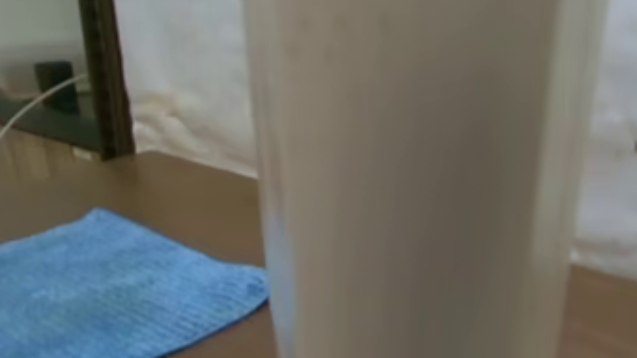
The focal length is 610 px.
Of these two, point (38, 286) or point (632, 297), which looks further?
point (38, 286)

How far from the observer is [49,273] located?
1.879 ft

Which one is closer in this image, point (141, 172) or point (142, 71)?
point (141, 172)

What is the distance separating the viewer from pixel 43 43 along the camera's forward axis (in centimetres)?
163.7

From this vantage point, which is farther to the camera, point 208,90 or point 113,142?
point 113,142

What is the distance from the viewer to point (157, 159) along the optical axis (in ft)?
2.991

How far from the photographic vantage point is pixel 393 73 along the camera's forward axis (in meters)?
0.047

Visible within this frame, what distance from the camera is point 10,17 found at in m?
1.582

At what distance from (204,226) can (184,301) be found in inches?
6.27

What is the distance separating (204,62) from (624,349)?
0.621 metres

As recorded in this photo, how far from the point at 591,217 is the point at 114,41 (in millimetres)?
744

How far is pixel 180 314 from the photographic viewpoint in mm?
484

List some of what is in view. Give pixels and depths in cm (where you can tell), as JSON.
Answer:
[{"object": "dark brown vertical post", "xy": [98, 13], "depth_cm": 94.9}, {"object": "thin white cable", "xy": [32, 103]}]

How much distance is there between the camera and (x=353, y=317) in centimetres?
5.4

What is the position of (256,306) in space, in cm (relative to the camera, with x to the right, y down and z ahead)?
(-4.7, 10.0, 48.2)

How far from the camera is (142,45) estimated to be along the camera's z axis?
92.0 cm

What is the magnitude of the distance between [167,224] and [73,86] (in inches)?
31.82

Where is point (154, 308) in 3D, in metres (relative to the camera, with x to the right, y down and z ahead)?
(-0.127, 0.102, 0.494)
